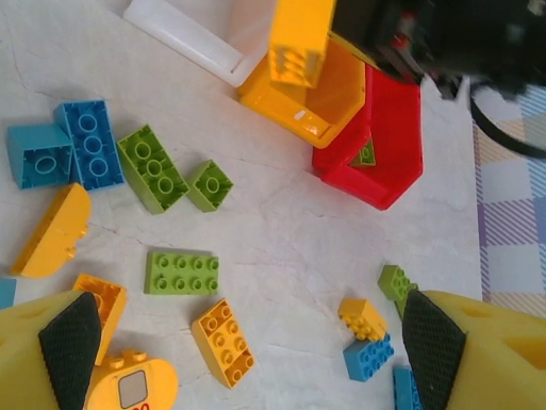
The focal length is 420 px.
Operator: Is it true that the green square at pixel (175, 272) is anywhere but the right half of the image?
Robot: yes
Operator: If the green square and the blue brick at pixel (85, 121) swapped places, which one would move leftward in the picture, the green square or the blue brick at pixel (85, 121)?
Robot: the green square
